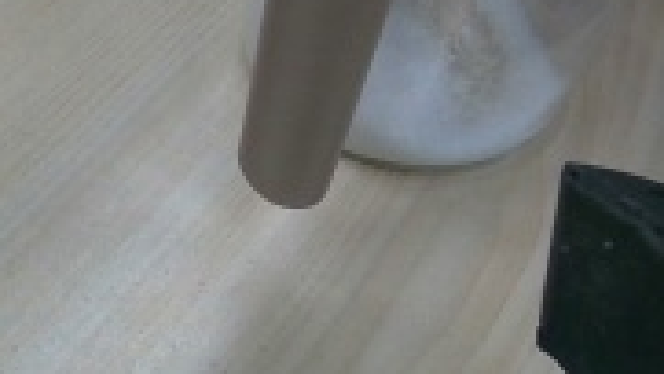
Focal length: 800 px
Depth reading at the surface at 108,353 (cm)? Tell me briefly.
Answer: Close to 14.8 cm.
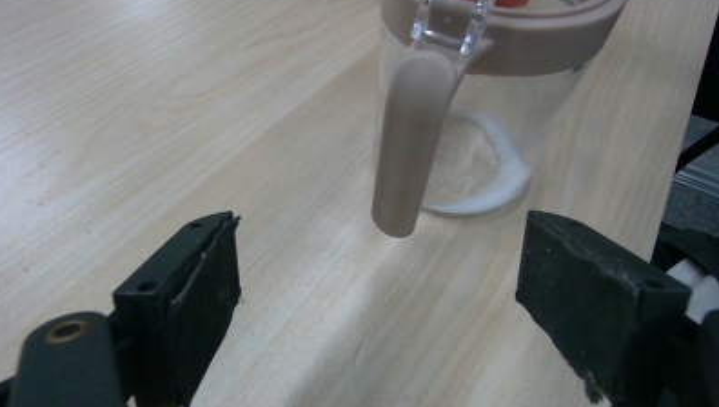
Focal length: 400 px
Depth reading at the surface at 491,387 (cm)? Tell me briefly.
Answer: Close to 14.0 cm.
